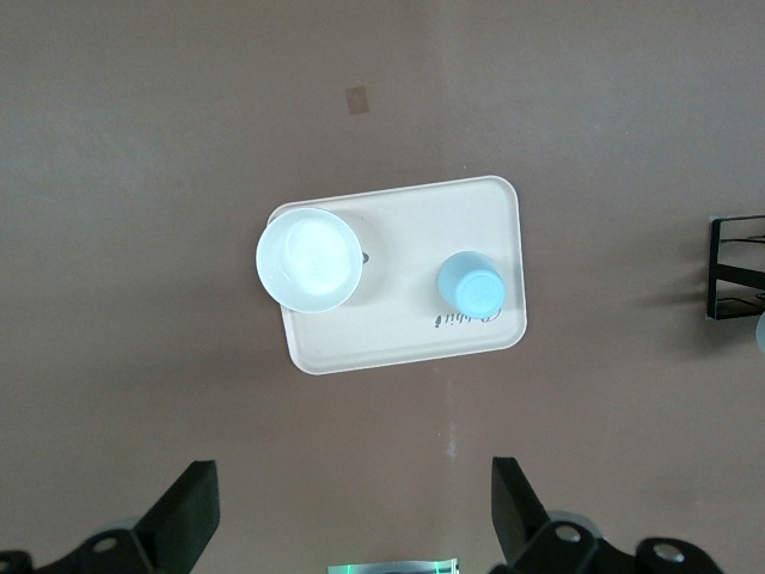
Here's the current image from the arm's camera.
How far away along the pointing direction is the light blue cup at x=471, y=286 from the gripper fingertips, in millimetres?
That'd be 340 mm.
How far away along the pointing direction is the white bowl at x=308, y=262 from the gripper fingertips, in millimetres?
That'd be 404 mm.
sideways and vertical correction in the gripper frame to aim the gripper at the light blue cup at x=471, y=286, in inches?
Move the gripper 4.0 in right and 1.5 in up.
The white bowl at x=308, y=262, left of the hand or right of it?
Left, I think.
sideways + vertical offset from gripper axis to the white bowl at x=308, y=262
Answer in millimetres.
The sideways and vertical offset from the gripper's axis to the white bowl at x=308, y=262 is 84 mm left and 63 mm up.
